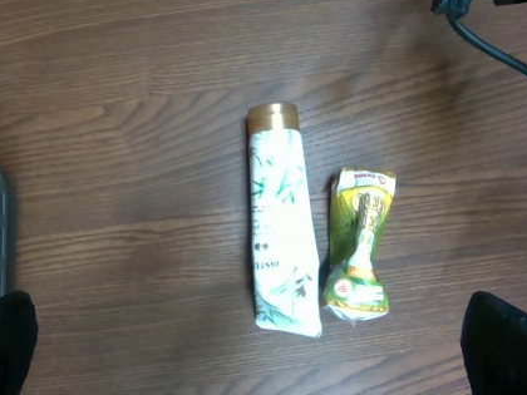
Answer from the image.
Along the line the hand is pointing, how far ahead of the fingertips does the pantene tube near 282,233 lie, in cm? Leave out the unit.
22.9

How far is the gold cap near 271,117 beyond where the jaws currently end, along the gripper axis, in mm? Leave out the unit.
289

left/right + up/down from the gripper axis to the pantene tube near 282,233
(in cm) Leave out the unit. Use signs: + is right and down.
(+3.7, +13.7)

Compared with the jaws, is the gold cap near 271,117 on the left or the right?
right

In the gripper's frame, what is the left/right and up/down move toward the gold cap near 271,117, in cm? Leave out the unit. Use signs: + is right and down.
(+2.8, +4.9)

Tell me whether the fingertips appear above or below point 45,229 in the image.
below

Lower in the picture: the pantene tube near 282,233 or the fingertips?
the fingertips

